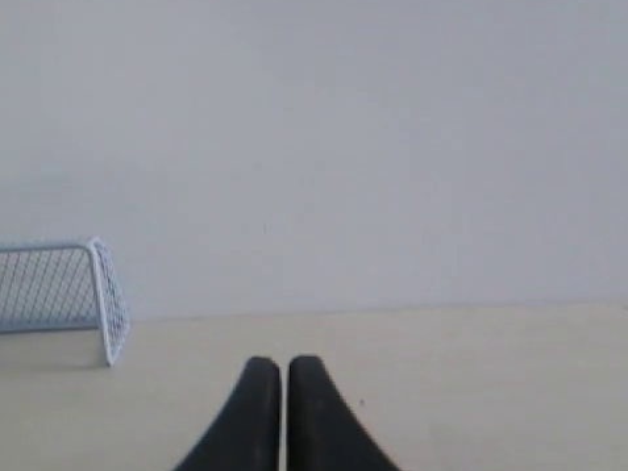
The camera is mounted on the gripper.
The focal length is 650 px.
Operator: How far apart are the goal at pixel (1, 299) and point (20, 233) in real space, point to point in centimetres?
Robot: 7.5 cm
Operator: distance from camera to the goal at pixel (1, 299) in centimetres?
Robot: 67.4 cm
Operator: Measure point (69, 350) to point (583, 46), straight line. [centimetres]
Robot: 57.8 cm
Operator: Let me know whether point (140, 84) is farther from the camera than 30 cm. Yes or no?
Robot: yes
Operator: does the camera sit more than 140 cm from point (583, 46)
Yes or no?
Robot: no
